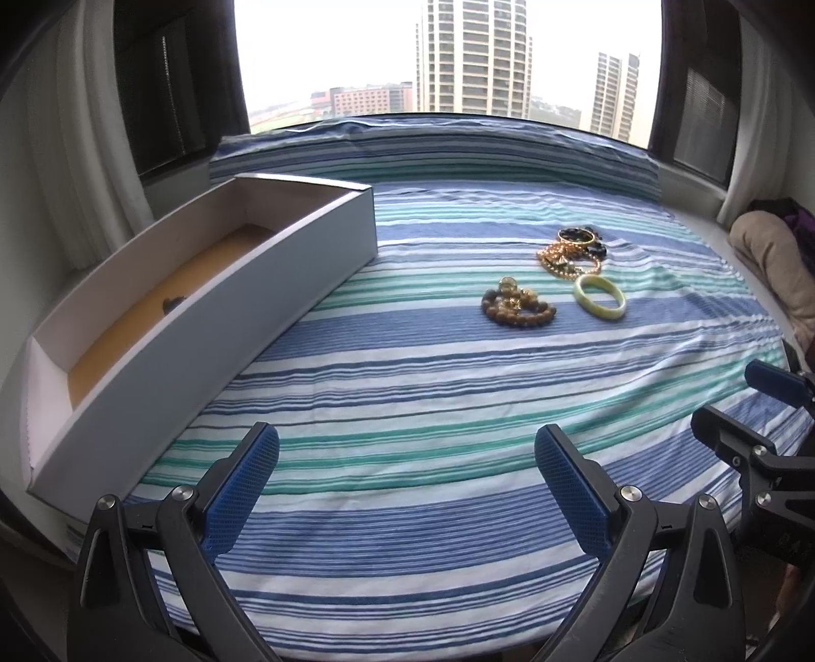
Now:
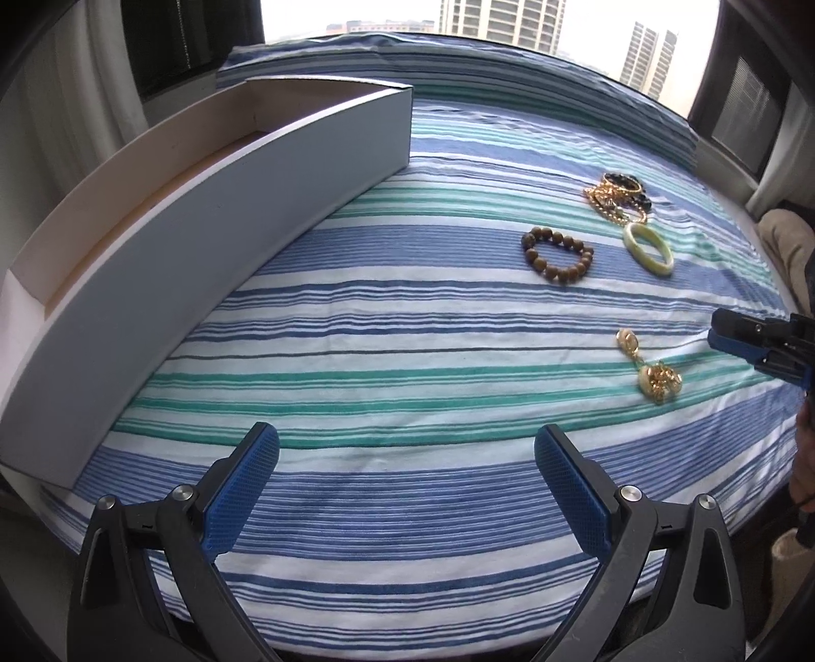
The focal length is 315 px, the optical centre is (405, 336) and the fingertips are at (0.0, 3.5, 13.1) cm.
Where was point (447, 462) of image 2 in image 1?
[406, 501]
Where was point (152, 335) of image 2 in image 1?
[174, 409]
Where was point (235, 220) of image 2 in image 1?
[235, 319]
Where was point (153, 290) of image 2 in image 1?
[175, 374]
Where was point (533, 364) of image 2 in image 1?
[479, 420]
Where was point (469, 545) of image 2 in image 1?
[428, 565]
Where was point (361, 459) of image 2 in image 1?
[339, 500]
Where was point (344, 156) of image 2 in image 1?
[319, 258]
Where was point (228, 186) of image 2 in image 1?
[228, 293]
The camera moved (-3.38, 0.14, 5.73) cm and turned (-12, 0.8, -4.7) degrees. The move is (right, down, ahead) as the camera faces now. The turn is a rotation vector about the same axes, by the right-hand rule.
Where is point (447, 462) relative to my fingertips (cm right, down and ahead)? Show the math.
Match in image 1: (406, 501)
Lens distortion: too large to triangulate
Estimated depth ≈ 17.0 cm
Right of the camera ≈ 2.5 cm
Down from the camera ≈ 7.2 cm
From the fingertips = (right, down, depth) − fingertips = (2.5, 7.2, 17.0) − (0.0, 3.5, 13.1) = (2.5, 3.7, 3.9) cm
Would closing now pinch that exact spot? no
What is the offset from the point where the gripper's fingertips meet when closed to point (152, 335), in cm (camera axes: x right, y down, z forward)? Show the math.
Match in image 1: (174, 409)
Lens distortion: large, but it mostly cancels out here
Without the rotation = (174, 409) rotated by (12, -0.8, 4.7) degrees = (169, 323)
Shift in x = 169 − 152 = 17 px
Pixels from centre = 169 − 405 = -236 px
Depth = (focal length × move right − pixels from centre × move ahead) ÷ shift = (315 × (-3.38) − (-236) × 5.73) ÷ 17 = (-1064.7 − (-1352.28)) ÷ 17 = 287.58 ÷ 17 = 16.9 cm
Right of the camera ≈ -17.8 cm
Down from the camera ≈ -0.1 cm
From the fingertips = (right, down, depth) − fingertips = (-17.8, -0.1, 16.9) − (0.0, 3.5, 13.1) = (-17.8, -3.6, 3.8) cm
Would closing now pinch that exact spot? no
